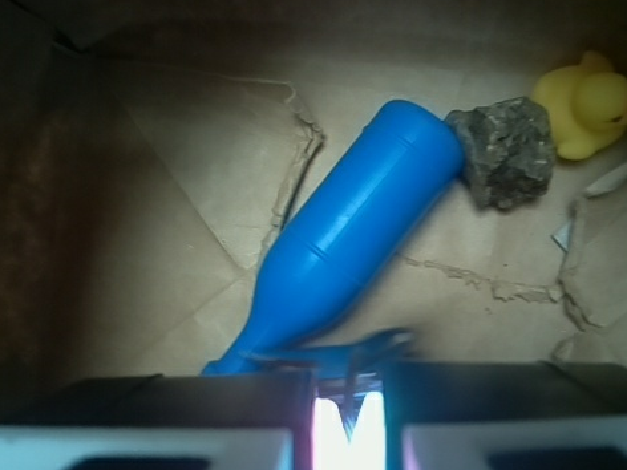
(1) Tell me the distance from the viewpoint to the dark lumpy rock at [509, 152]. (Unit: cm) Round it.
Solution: 13 cm
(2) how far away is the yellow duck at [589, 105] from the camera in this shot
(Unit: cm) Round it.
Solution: 13 cm
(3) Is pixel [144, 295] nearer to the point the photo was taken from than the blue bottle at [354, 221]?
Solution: No
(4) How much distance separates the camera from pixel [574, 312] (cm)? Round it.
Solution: 14 cm
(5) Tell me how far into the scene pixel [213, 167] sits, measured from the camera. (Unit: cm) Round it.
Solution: 16 cm
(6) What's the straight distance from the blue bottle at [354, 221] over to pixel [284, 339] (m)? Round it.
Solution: 0.04 m
